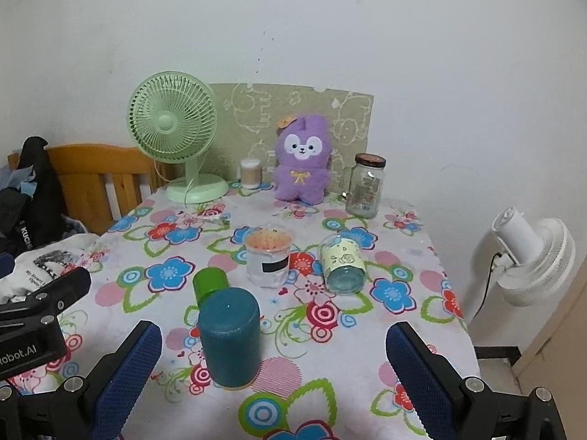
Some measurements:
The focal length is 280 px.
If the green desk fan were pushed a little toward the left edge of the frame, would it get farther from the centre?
Yes
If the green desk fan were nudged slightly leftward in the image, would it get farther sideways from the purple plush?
Yes
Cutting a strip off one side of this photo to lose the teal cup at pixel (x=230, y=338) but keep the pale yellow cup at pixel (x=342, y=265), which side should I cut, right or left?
Left
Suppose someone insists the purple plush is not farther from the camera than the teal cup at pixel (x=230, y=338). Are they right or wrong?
Wrong
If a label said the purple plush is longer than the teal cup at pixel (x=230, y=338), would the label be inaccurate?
No
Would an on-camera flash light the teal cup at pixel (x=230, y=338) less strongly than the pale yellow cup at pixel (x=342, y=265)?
No
